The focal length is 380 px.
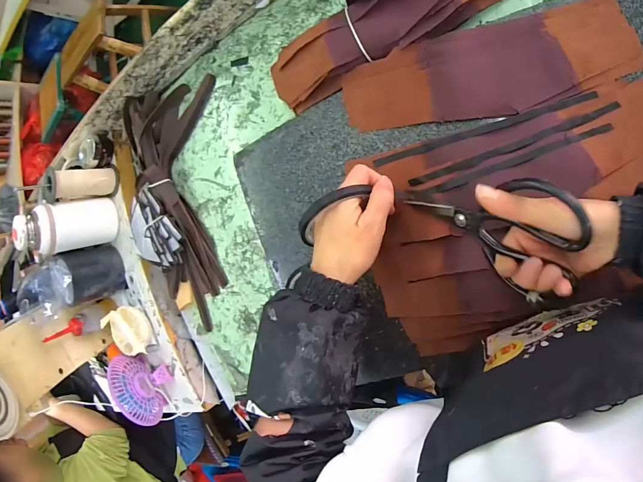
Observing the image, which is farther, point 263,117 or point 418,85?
point 263,117

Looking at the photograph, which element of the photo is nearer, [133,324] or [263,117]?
[263,117]

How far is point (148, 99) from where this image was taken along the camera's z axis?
1.775 ft

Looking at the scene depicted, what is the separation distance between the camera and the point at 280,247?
46.9 centimetres

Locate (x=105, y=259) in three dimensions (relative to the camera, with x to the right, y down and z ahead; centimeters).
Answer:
(-40.2, 3.8, 60.8)

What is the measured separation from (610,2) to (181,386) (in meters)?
0.848

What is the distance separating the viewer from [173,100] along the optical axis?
0.546 m

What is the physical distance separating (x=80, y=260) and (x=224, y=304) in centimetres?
29.4

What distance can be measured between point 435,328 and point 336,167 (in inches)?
8.24

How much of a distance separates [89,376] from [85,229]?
50.8 centimetres

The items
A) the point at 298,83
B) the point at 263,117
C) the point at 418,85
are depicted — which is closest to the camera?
the point at 418,85

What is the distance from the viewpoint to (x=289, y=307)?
311 mm

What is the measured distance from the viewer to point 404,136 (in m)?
0.379

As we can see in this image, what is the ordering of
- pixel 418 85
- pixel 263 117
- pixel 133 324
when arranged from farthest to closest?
pixel 133 324 → pixel 263 117 → pixel 418 85

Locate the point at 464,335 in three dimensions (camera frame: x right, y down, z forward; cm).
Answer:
(15.3, 10.6, 38.1)

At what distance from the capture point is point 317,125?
0.421m

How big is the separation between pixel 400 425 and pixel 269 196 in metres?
0.302

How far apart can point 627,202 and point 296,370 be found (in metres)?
0.294

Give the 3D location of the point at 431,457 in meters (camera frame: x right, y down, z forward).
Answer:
(0.070, 0.157, 0.228)

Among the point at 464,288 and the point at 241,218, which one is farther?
the point at 241,218

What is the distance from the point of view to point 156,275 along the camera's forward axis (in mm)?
628

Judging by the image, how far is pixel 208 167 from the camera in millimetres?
544

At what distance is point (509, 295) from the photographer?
0.333 m
